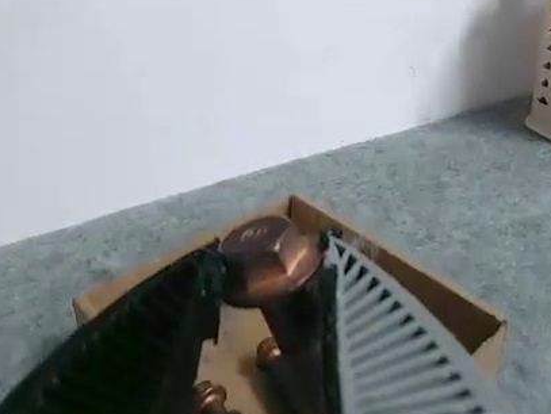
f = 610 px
Find the depth of pixel (19,275). I need it in cm. Format: JSON
=> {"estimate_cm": 41.7}
How far back from the lens is pixel (520,33) in cm? Format: JSON
=> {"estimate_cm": 61.8}
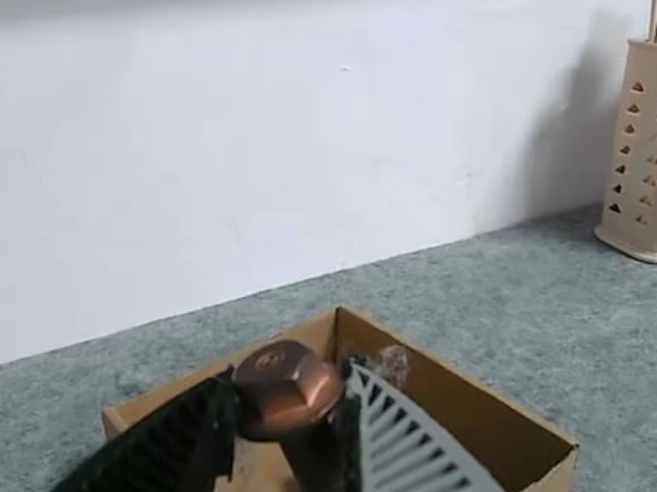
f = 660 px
Find the depth of pixel (147,182). I need it in cm. Format: JSON
=> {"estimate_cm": 43.6}
How far back from the lens is pixel (556,447) in cm? Format: JSON
=> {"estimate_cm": 29.2}
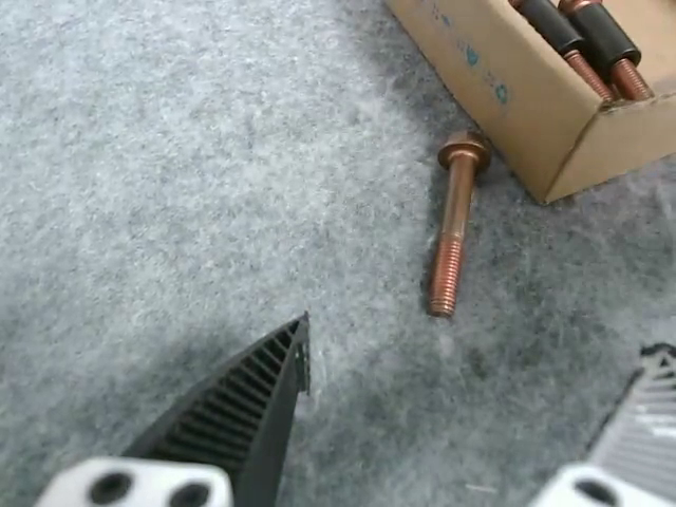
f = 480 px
Find the depth of pixel (38,180). I need it in cm. Format: JSON
=> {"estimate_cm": 21.0}
How far back from the lens is pixel (171,327) in cm? Format: JSON
=> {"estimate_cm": 17.1}
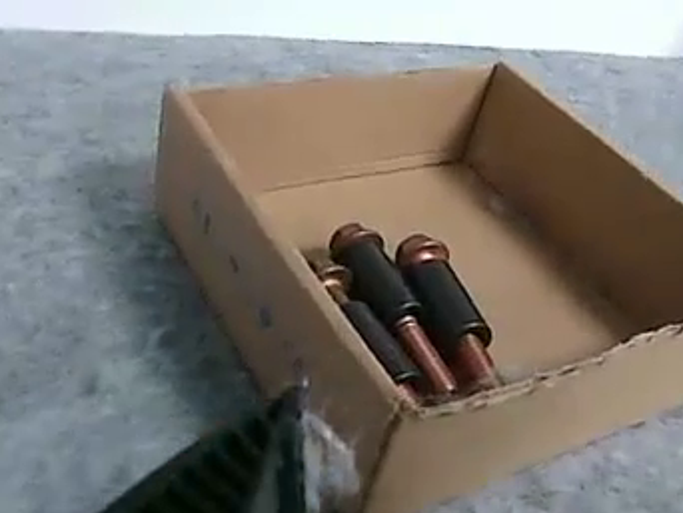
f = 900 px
Find the depth of pixel (288,298). I need it in cm. Format: JSON
=> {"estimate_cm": 25.1}
How far back from the lens is pixel (134,320) in cm? Format: JSON
=> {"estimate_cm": 29.2}
